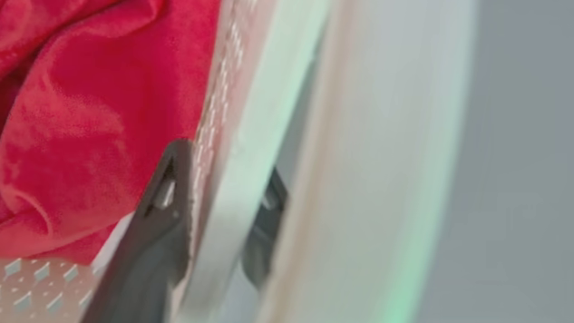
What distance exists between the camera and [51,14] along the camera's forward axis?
146 millimetres

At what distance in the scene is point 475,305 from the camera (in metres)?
0.25

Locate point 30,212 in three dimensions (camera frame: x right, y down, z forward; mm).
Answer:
(-102, 21, 166)

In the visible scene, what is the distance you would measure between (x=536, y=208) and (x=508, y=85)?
62 mm

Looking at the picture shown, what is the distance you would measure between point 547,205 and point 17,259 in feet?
0.80

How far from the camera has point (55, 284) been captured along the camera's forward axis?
7.06 inches

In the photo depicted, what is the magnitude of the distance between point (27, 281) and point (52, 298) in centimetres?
1.4

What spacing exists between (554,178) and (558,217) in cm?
2.0

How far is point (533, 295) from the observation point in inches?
9.78

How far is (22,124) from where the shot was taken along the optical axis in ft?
0.49

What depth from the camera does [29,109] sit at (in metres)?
0.15

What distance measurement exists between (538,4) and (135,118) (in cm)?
17.7

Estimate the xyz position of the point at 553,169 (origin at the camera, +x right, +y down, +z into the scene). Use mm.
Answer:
(121, 3, 232)

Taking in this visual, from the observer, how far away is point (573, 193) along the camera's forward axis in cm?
23.6

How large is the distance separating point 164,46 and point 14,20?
0.180ft

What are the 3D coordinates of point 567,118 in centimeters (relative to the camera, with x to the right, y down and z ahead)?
(12.5, -2.0, 22.5)

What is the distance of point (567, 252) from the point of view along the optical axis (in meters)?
0.24

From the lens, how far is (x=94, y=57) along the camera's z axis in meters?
0.15
